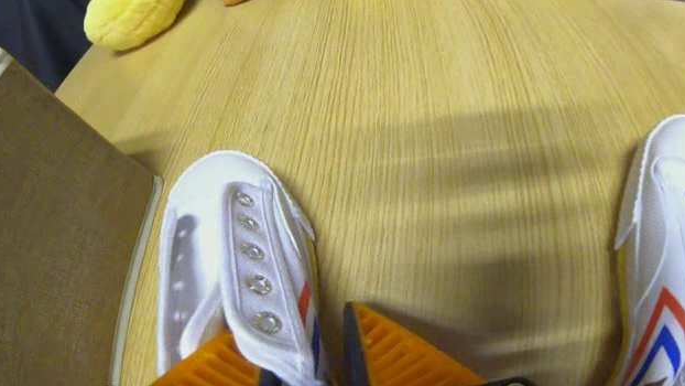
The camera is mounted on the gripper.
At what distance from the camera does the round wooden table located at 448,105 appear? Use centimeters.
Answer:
It's roughly 21.9 cm from the lens.
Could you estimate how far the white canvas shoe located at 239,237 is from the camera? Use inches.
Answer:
Depth: 5.7 in.
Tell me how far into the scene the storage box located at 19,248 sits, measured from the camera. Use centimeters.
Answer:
It's roughly 13.9 cm from the lens.
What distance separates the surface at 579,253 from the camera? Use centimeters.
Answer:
15.0 cm.
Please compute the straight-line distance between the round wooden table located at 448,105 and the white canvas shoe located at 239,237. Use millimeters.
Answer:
approx 159 mm
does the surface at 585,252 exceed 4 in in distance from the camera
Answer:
Yes
